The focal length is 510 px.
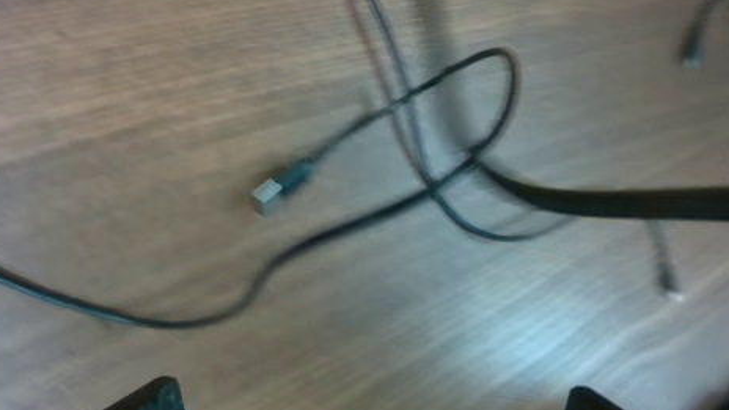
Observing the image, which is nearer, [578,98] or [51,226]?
[51,226]

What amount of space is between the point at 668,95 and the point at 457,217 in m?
0.23

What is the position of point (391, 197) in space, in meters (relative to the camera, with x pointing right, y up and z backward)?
(0.014, 0.004, -0.267)

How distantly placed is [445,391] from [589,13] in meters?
0.27

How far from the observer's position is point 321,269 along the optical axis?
0.814ft

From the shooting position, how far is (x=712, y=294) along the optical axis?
0.41m

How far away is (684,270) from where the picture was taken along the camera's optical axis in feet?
1.29

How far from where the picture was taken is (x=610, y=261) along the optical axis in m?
0.35

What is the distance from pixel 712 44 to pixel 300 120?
37.3 cm

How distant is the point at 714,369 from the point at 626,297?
143mm

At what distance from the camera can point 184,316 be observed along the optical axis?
0.715 ft

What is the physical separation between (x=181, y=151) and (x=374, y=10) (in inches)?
4.79

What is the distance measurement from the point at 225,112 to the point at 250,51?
31 mm

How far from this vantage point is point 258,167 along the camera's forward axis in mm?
234

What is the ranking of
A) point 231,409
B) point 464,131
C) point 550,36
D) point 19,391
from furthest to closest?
point 550,36, point 464,131, point 231,409, point 19,391

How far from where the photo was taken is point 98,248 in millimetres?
203

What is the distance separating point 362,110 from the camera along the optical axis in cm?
26.0

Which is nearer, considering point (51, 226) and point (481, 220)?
point (51, 226)

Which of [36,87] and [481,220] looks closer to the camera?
[36,87]

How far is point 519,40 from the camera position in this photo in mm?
312

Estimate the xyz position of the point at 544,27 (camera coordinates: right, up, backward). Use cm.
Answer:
(11.4, 11.2, -32.3)

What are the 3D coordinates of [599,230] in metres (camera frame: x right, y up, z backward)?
(0.163, -0.018, -0.346)

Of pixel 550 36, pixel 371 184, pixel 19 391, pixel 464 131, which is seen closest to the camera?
pixel 19 391
